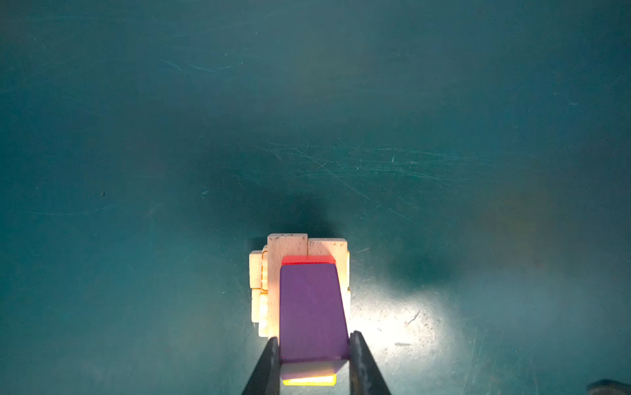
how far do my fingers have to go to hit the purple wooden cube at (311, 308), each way That's 1 mm right, 5 mm up and 13 mm forward.
